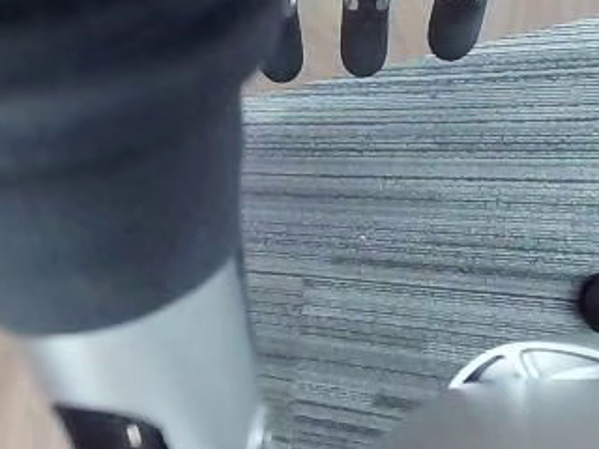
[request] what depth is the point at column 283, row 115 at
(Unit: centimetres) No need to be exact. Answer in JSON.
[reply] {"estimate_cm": 68}
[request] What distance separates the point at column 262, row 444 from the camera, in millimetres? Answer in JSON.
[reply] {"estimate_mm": 81}
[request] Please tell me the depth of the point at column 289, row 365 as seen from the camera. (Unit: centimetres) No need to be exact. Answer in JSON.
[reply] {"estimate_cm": 65}
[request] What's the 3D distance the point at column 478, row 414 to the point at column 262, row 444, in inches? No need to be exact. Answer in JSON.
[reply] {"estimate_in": 2}
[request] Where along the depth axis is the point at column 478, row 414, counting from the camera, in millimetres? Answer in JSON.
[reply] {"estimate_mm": 108}
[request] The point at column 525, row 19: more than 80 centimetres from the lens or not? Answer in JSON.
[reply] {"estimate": false}
